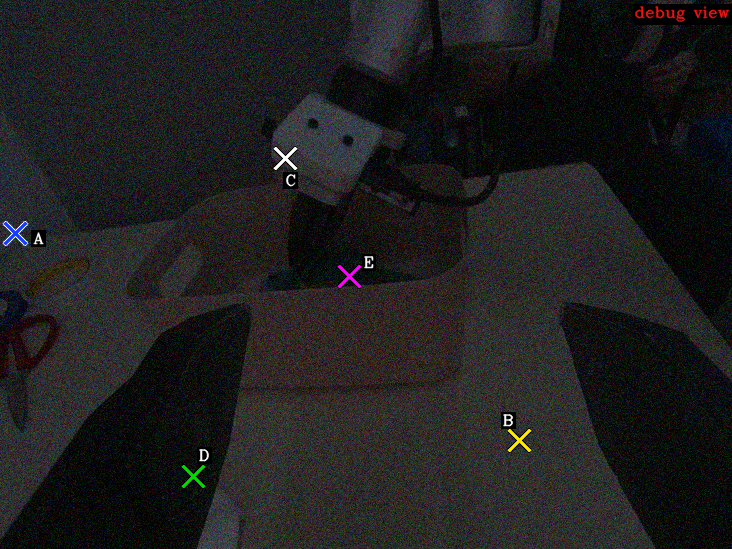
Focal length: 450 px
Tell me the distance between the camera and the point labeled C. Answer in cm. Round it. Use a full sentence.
The point labeled C sits 23 centimetres from the camera.
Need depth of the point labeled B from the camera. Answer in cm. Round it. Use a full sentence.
Measured from the camera, the point labeled B is 29 centimetres away.
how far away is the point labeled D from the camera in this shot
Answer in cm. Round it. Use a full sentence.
Judging by eye, the point labeled D is 7 centimetres from the camera.
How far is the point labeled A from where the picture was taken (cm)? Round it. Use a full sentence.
From where the picture was taken, the point labeled A is about 70 centimetres away.
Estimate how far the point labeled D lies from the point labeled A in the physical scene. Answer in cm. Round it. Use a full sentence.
distance from the point labeled A to the point labeled D is roughly 83 centimetres
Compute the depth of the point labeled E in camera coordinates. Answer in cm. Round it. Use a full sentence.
The camera is separated from the point labeled E by 38 centimetres.
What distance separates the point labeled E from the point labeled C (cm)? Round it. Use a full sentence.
The real-world distance between the point labeled E and the point labeled C is approximately 16 centimetres.
